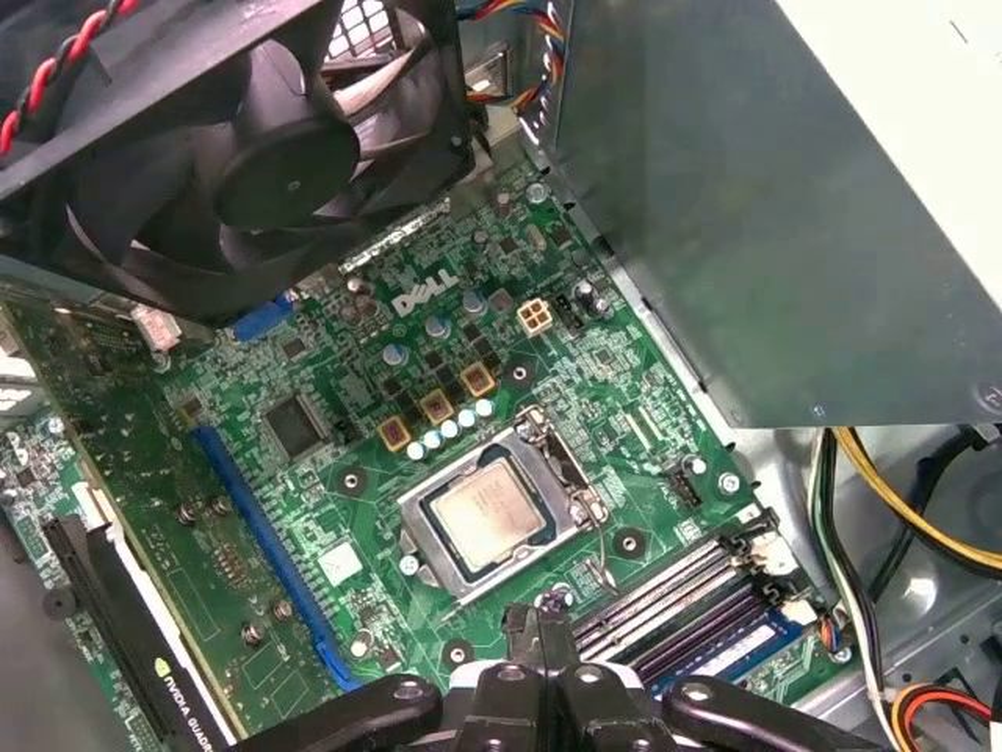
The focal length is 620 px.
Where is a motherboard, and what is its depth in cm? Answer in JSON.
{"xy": [450, 431], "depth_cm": 22.8}
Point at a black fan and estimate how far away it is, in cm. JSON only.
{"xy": [241, 184], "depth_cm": 13.3}
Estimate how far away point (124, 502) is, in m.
0.17
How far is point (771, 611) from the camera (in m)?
0.21
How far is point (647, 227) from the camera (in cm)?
20.3
